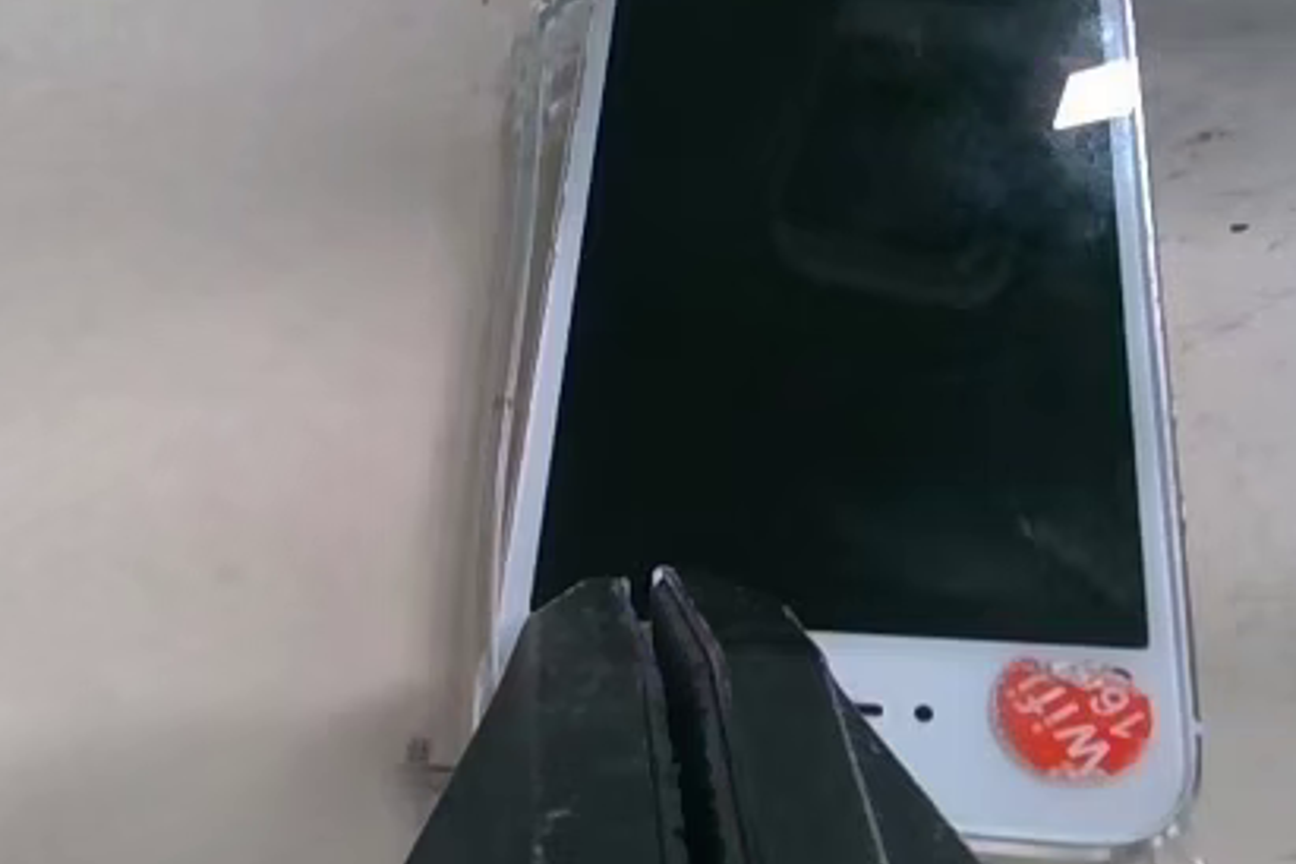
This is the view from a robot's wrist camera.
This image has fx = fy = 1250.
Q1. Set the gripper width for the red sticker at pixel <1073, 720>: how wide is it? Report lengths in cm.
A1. 1.2 cm.

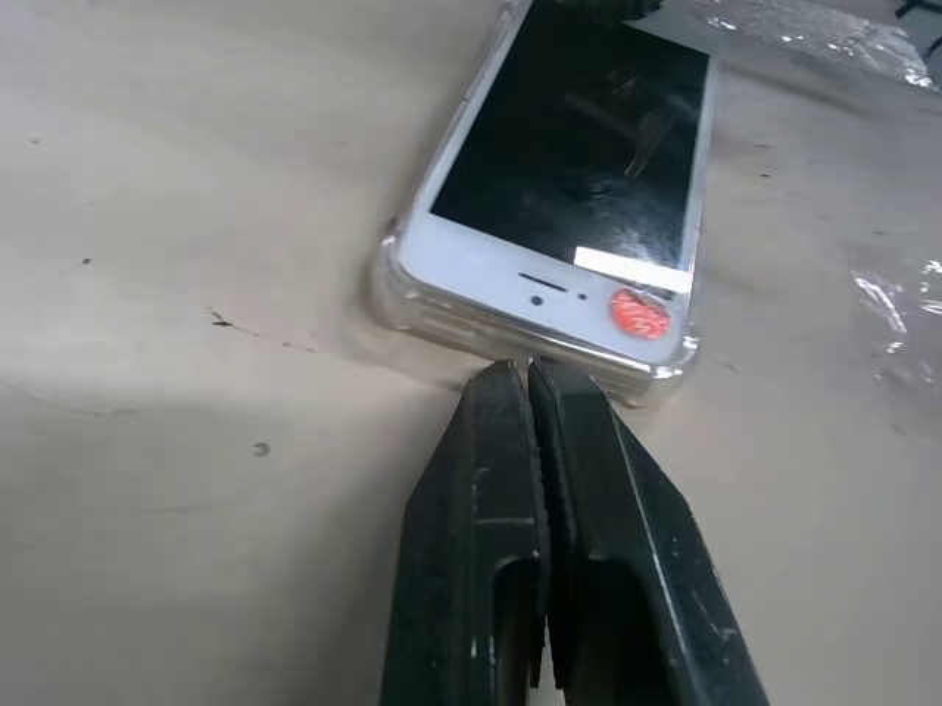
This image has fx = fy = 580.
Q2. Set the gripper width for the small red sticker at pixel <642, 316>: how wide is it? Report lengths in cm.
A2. 1.1 cm.

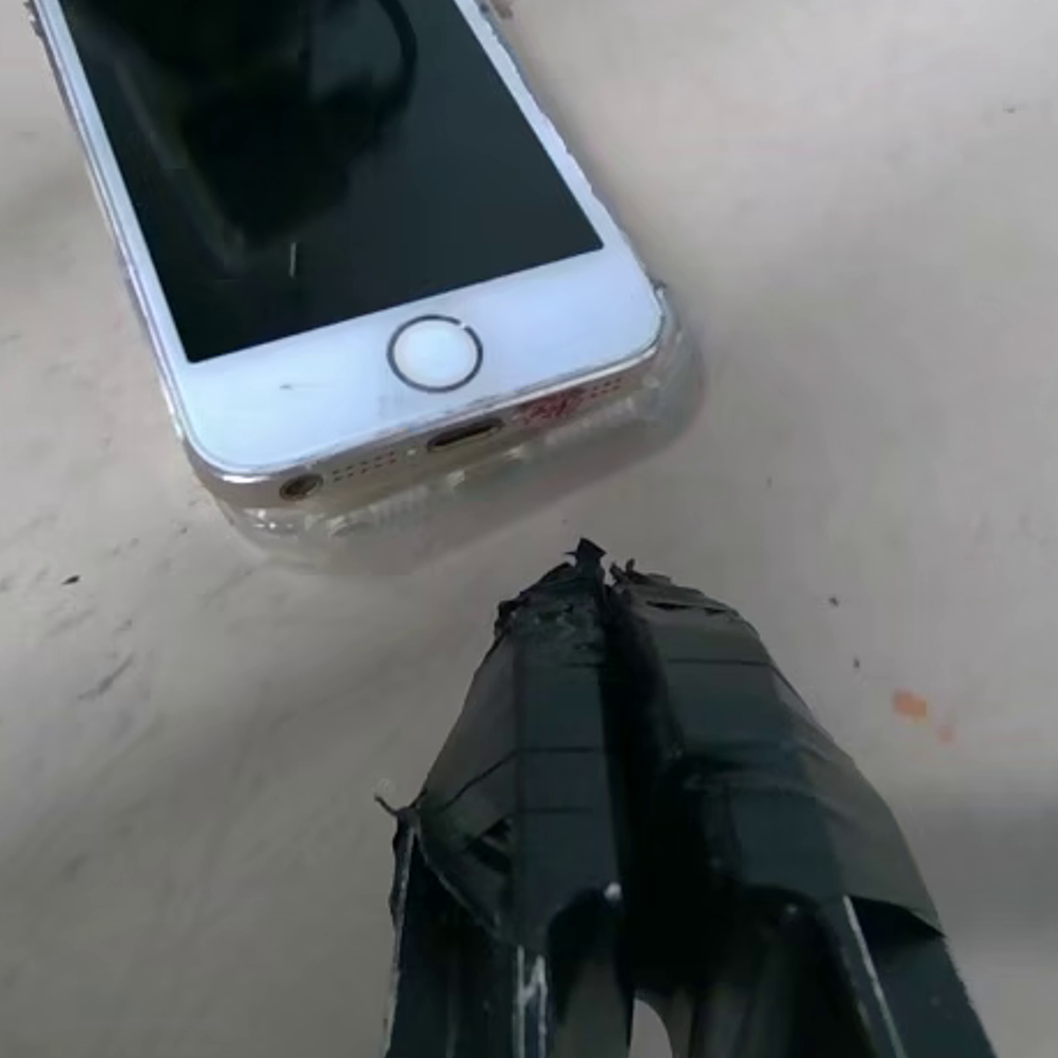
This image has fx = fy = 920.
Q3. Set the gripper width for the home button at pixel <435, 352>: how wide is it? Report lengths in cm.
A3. 1.1 cm.

